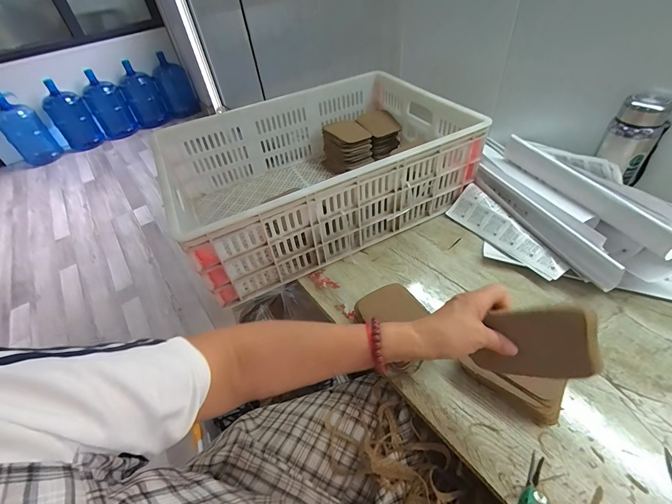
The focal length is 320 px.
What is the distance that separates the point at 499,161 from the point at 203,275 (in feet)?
2.141

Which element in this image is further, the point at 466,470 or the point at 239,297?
the point at 239,297

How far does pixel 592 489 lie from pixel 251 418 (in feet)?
1.484

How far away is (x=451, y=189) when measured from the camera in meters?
0.695

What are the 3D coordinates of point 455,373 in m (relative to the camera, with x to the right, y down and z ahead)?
(0.175, 0.178, 0.468)

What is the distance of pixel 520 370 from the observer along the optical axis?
0.359 m

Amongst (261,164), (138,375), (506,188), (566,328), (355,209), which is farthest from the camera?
(261,164)

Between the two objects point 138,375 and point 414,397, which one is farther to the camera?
point 414,397

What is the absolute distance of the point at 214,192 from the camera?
88.0 cm

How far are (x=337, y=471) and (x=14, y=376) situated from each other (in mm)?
396

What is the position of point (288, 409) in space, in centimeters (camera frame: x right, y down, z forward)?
(-7.6, 25.0, 50.8)

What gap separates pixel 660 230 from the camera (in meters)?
0.465

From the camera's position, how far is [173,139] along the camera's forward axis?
752 mm

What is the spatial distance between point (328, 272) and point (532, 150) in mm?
473

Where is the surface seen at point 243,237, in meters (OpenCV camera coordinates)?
(-0.147, -0.023, 0.507)

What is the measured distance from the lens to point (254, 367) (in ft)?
1.038

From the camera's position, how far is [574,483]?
0.367 meters

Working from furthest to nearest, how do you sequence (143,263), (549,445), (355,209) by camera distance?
(143,263) > (355,209) > (549,445)

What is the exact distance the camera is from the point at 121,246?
1.871 m

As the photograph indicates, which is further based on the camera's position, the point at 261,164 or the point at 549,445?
the point at 261,164

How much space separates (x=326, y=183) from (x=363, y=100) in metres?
0.537

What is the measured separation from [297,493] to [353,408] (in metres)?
0.127

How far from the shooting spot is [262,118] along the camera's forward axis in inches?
31.99
